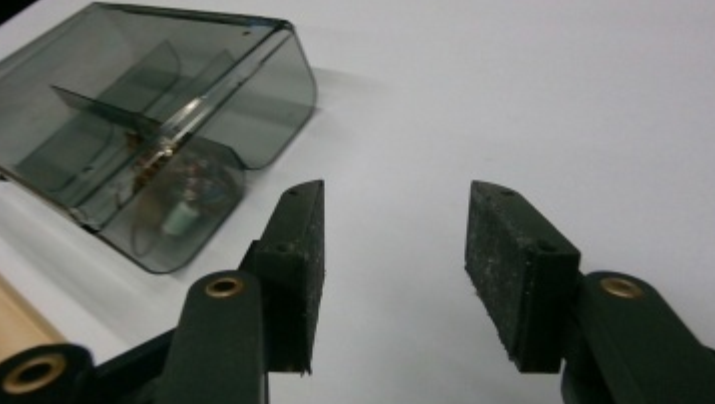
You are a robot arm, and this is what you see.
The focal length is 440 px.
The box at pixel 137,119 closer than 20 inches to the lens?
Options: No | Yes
Yes
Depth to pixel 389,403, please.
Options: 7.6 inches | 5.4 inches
5.4 inches
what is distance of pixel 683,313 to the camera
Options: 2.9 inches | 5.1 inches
5.1 inches
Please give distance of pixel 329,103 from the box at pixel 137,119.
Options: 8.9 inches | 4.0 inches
4.0 inches
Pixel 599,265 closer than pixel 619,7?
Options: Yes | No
Yes
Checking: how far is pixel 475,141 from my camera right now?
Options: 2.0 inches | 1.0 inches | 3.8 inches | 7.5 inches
7.5 inches
